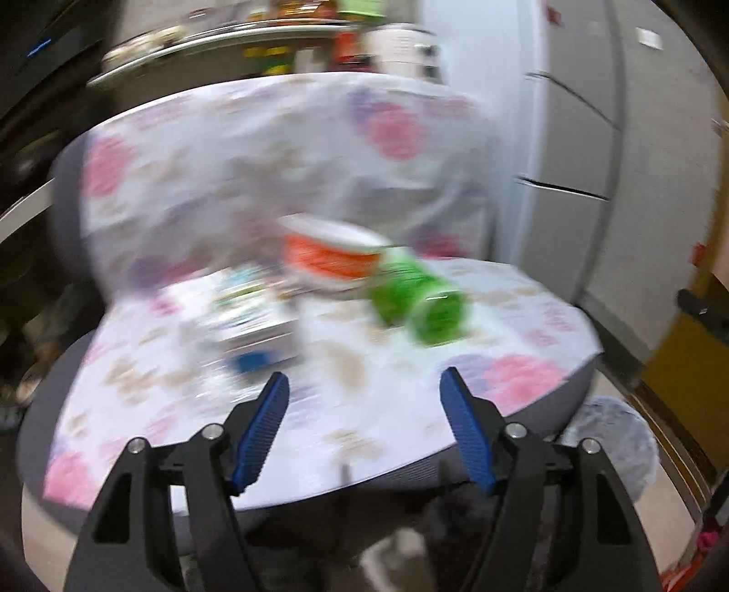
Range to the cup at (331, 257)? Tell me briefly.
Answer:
0.339 metres.
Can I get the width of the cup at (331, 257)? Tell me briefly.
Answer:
Roughly 0.128 metres.
